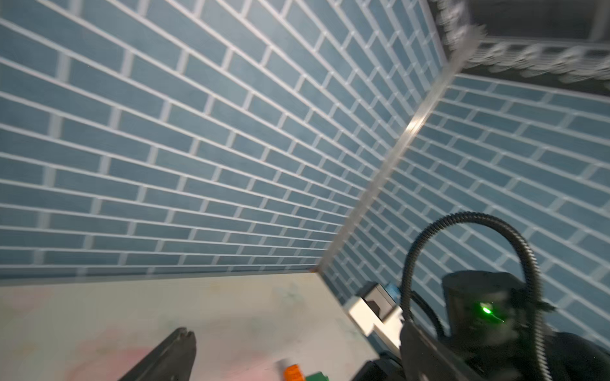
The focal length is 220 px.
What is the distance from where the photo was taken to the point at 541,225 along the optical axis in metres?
0.537

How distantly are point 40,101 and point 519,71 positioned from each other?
1.019 metres

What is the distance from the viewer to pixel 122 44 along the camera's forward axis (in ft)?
1.027

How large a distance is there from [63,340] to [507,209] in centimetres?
96.1

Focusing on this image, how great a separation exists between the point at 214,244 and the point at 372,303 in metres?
0.476

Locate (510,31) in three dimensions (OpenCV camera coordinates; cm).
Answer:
(55.3, -40.0, 64.3)

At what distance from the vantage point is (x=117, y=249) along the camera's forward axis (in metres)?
0.436

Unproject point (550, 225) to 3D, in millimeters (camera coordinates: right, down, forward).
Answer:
(571, 77, 527)

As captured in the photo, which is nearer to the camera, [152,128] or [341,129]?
[152,128]

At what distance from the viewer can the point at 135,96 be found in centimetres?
34.5

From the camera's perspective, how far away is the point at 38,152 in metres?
0.310

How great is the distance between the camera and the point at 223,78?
1.325 feet

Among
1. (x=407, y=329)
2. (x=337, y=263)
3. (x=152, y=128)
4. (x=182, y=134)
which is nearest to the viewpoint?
(x=407, y=329)

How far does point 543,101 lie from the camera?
0.589m

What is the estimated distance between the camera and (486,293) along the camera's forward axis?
0.621ft

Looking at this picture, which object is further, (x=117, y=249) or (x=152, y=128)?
(x=117, y=249)

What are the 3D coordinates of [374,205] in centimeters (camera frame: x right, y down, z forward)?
(26.0, 5.6, 83.3)

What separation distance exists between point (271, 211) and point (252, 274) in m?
0.246

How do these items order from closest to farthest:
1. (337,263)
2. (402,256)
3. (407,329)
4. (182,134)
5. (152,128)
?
(407,329) → (152,128) → (182,134) → (402,256) → (337,263)

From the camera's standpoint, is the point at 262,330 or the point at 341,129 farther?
the point at 341,129

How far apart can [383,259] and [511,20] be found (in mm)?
707

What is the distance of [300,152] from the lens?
1.912ft

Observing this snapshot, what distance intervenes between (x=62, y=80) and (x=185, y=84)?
0.503 feet
